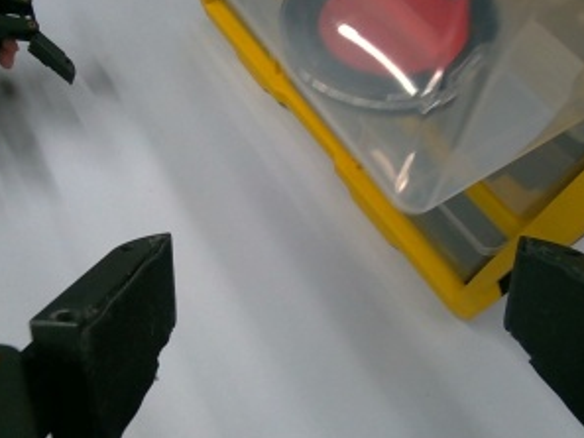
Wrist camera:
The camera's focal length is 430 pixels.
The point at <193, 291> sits 31.8 cm from the camera.
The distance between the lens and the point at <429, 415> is 27.3 cm.
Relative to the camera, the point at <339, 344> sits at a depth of 29.6 cm.
